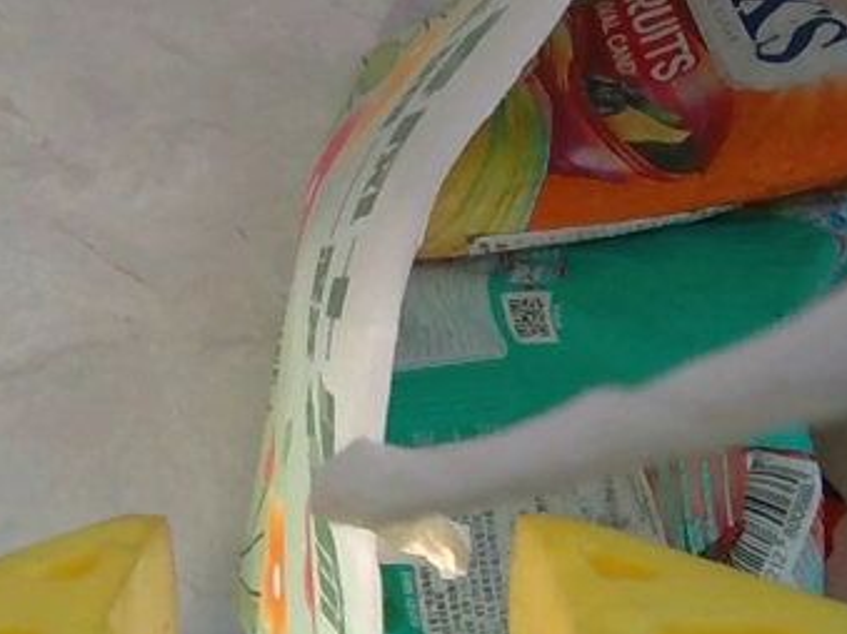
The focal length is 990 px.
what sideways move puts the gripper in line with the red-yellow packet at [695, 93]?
Taken left-right from the claw, the red-yellow packet at [695, 93] is located 8.4 cm to the right.
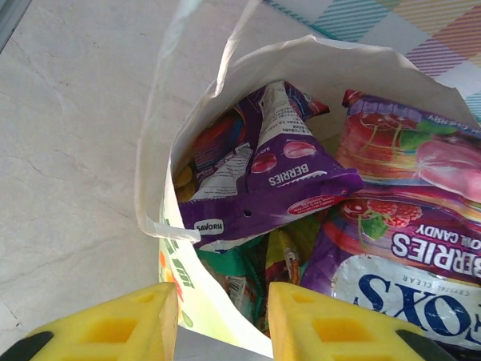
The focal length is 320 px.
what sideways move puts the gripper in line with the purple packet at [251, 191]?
Taken left-right from the claw, the purple packet at [251, 191] is located 1.8 cm to the right.
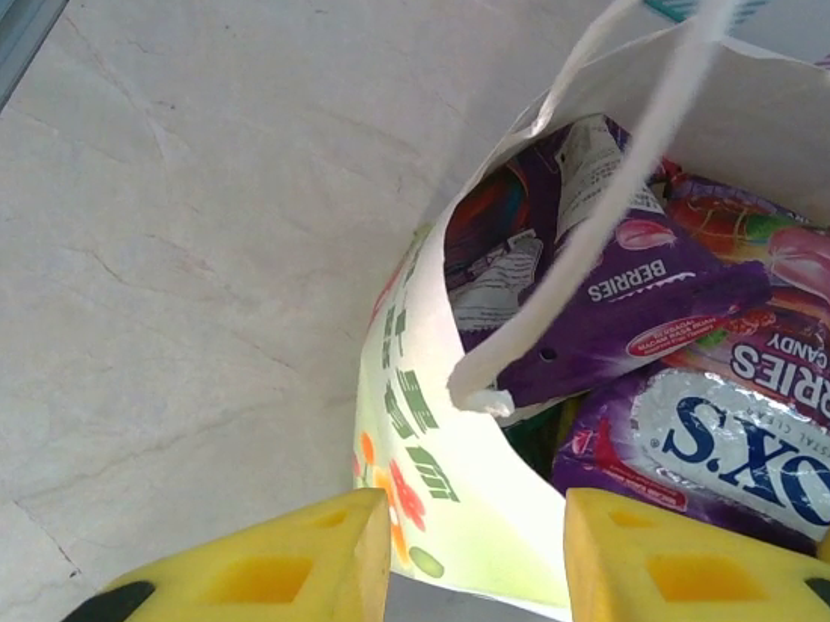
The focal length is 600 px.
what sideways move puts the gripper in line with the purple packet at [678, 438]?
Taken left-right from the claw, the purple packet at [678, 438] is located 5.6 cm to the right.
